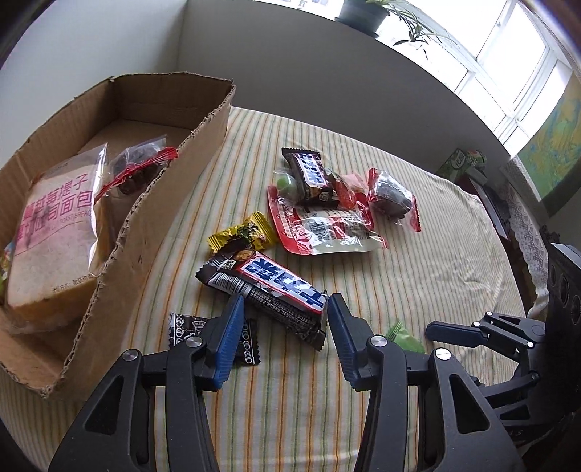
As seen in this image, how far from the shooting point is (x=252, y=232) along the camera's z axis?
15.4 cm

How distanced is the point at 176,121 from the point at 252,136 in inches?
3.46

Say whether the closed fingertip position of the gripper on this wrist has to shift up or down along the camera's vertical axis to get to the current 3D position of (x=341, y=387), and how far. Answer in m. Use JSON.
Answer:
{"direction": "down", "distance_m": 0.060}

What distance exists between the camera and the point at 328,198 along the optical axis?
0.188 m

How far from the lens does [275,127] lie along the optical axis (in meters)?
0.252

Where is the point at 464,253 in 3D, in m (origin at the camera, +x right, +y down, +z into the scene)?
(0.260, 0.018, 0.249)

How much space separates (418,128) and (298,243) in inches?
32.26

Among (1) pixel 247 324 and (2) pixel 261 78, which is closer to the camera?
(1) pixel 247 324

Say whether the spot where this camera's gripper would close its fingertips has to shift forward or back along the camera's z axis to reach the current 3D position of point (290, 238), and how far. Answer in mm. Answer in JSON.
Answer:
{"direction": "forward", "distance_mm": 28}

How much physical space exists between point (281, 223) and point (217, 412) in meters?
0.136

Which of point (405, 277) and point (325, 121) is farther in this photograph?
point (325, 121)

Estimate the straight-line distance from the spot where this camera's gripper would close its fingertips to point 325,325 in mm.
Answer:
31

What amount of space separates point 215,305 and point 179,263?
0.120 ft

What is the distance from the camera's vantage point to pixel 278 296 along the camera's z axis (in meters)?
0.123

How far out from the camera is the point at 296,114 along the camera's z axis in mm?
655

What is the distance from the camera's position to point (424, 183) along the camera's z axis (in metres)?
0.305

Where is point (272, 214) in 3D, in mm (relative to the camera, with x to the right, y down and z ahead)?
(-11, -21, 173)

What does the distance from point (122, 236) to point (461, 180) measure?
103.8 cm

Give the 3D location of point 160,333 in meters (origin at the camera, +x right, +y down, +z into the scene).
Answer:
(-0.073, 0.053, 0.106)

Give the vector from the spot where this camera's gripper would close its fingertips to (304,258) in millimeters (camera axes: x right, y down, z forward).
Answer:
(14, -22, 36)

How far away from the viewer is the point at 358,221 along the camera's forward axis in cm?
18.0

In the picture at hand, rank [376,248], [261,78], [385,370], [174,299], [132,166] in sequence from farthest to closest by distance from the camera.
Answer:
[261,78]
[376,248]
[174,299]
[132,166]
[385,370]

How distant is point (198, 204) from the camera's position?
16.2 cm

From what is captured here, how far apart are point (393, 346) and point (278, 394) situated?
2.97 inches

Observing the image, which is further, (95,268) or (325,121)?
(325,121)

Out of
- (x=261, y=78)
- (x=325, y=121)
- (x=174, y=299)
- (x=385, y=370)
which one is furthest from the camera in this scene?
(x=325, y=121)

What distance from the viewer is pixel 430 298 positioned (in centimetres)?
18.2
